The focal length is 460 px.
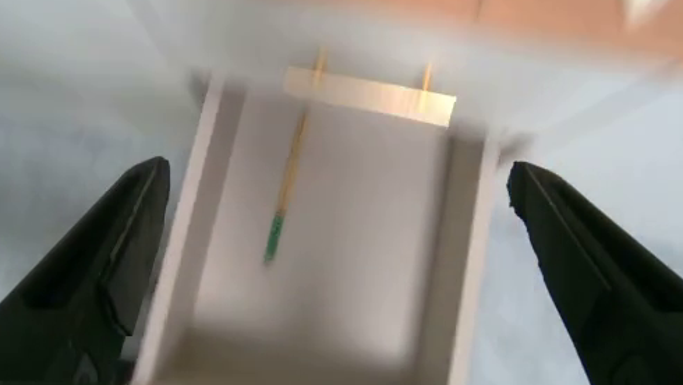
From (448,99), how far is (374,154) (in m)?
0.278

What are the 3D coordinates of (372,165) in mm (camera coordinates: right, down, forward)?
(43, -39, 650)

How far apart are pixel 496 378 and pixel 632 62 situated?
33.13 inches

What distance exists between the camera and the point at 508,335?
977 millimetres

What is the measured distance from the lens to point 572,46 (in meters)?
0.278

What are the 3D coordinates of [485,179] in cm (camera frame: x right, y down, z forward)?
(15.8, -1.5, 51.7)

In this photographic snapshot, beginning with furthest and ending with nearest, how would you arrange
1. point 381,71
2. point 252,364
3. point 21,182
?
point 21,182 → point 252,364 → point 381,71

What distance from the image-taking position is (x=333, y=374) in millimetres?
616

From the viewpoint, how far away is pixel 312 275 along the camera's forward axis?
2.076 feet

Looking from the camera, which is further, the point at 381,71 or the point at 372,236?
the point at 372,236

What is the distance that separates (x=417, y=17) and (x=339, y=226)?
15.94 inches

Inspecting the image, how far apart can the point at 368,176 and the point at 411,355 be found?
0.247 m

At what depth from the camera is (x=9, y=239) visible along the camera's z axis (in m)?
0.924

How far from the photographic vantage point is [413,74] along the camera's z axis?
0.339 meters

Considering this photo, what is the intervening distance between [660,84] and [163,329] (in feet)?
1.672

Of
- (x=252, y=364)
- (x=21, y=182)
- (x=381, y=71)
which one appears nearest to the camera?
(x=381, y=71)

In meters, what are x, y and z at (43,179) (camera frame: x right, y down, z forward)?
(-0.646, -0.029, 0.942)

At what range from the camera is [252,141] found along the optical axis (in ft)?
2.107

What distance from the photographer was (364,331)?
2.053ft

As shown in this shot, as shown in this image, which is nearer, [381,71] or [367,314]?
[381,71]

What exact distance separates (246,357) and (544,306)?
0.664 meters

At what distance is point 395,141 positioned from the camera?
0.649 m

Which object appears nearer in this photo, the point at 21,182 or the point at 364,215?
the point at 364,215
